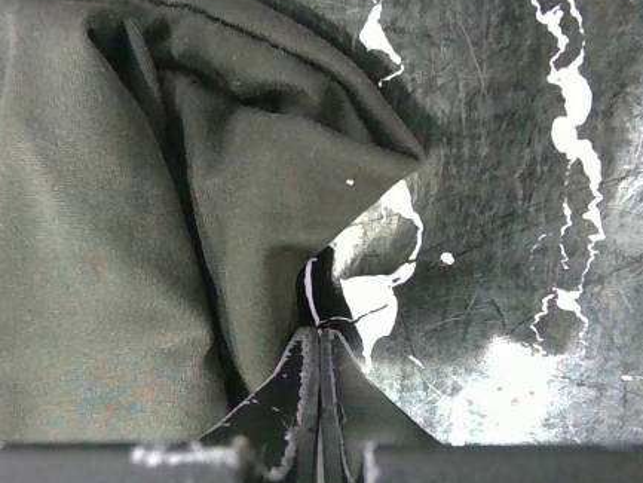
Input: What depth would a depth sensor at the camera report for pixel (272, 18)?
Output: 122 millimetres.
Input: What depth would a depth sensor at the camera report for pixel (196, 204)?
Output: 133 millimetres.
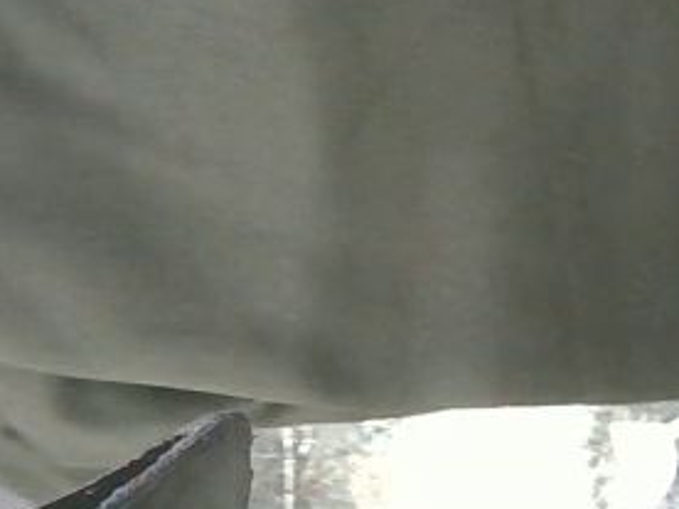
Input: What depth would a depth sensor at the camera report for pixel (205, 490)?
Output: 132 millimetres.
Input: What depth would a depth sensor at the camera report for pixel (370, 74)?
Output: 180 millimetres.
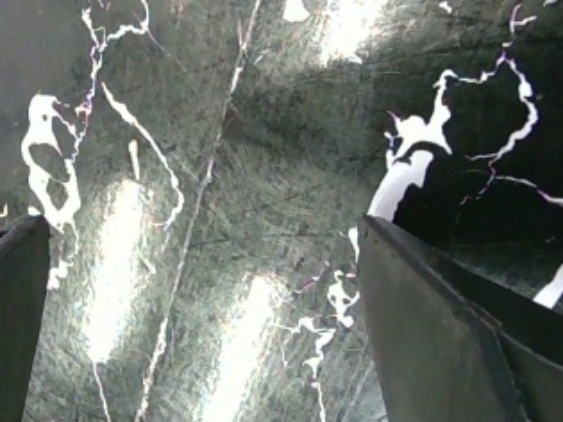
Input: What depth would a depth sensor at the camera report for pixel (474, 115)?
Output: 134 millimetres.
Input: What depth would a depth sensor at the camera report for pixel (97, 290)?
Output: 216 millimetres.
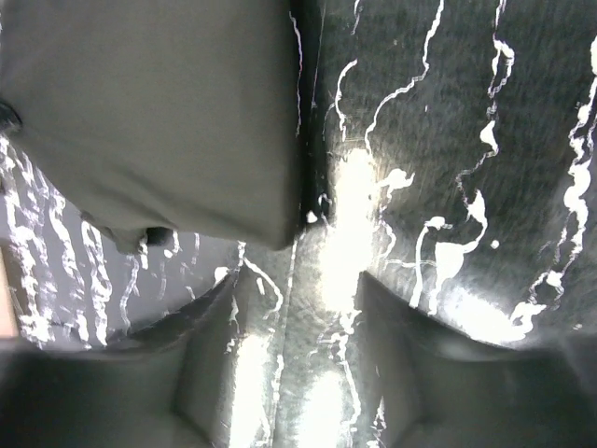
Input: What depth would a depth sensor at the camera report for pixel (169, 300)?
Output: 304 millimetres.
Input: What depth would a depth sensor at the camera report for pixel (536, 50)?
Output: 149 millimetres.
